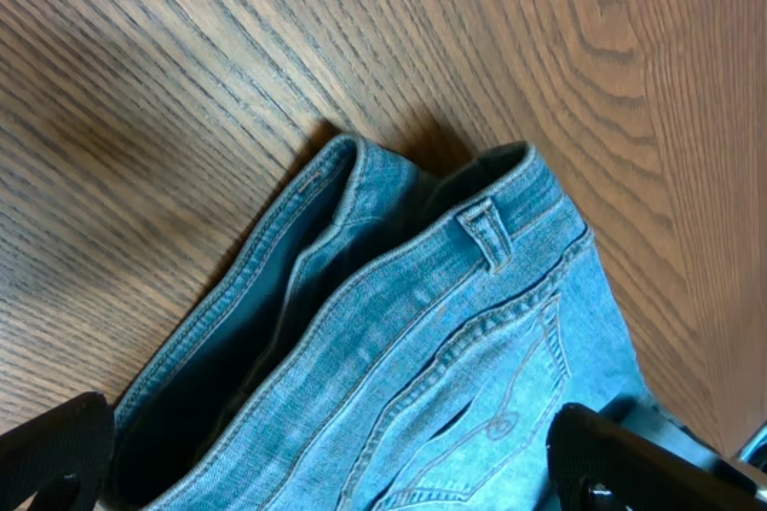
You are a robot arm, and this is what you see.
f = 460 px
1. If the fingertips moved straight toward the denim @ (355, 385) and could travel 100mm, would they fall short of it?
Nope
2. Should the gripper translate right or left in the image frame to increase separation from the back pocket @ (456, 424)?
left
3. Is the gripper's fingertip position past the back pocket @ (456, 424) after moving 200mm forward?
Yep
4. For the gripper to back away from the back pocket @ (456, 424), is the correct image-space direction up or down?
up
